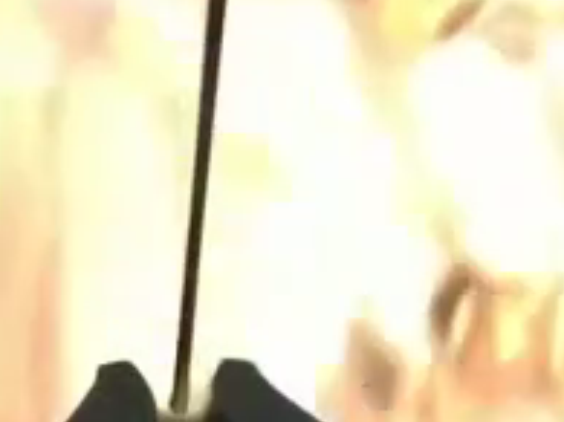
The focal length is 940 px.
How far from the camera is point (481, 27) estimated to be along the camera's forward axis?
0.535 meters

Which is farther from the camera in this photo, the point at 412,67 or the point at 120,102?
the point at 412,67

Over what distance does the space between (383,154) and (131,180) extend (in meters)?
0.123

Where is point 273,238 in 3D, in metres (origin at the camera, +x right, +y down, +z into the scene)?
(-0.005, 0.011, 0.383)

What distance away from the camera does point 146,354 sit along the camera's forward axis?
0.325 metres

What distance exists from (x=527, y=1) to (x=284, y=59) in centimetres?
17.9

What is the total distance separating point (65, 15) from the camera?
427 millimetres

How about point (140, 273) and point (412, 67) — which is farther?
point (412, 67)

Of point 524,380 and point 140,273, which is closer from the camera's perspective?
point 140,273

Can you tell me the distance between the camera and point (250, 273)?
36.6 centimetres

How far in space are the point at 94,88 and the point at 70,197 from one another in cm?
6.5

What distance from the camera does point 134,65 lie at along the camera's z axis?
0.421 m

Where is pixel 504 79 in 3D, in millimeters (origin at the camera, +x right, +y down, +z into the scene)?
(109, -66, 510)

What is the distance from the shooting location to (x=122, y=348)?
323 mm

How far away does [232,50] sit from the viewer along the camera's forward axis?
0.453 m

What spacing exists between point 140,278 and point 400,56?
21.0cm

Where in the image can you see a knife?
(212,56)

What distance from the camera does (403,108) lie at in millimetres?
468
